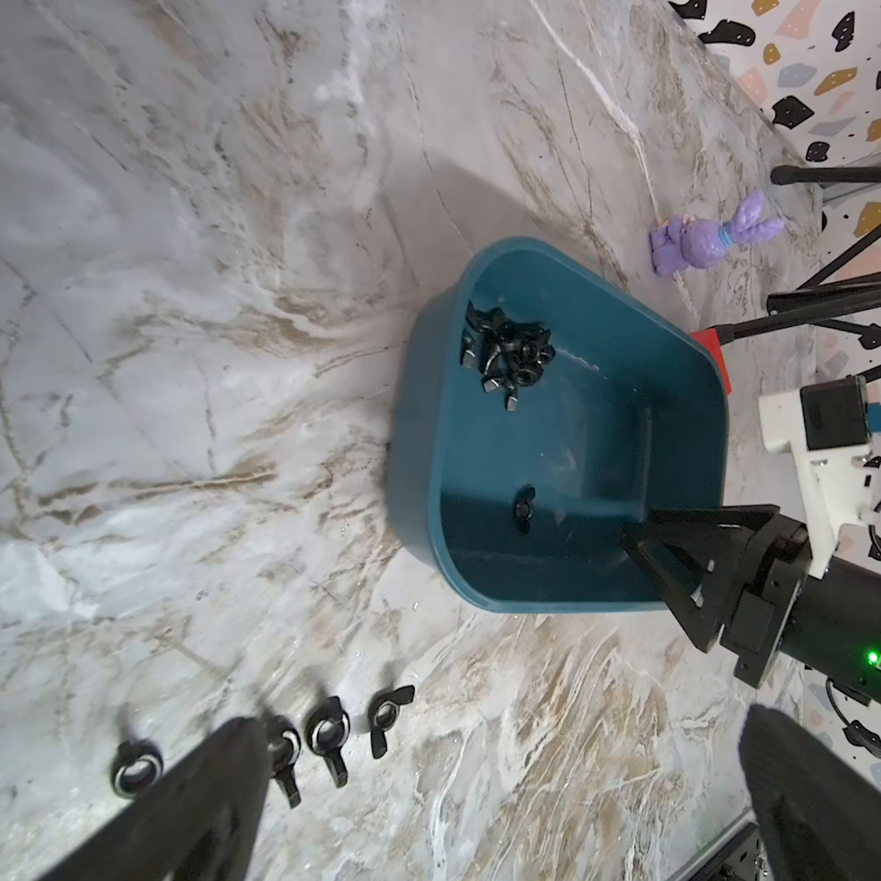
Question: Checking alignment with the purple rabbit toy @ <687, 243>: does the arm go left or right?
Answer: right

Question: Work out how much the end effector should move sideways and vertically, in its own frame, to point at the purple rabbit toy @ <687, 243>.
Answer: right 138 mm and up 55 mm

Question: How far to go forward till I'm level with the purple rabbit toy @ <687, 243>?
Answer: approx. 339 mm

